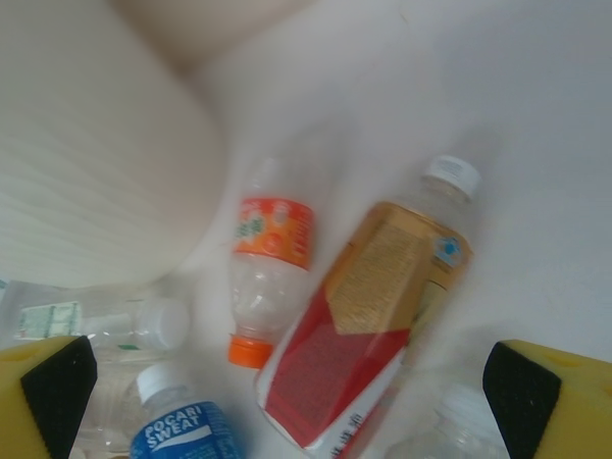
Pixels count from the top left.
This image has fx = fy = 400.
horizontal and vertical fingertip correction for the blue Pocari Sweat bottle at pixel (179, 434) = left: 0.066 m, down: 0.156 m
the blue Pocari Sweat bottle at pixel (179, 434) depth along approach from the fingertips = 0.087 m
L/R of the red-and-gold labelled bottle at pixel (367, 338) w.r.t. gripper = right
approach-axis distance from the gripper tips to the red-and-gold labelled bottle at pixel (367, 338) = 0.086 m
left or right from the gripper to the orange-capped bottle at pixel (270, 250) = left
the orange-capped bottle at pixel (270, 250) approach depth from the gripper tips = 0.155 m
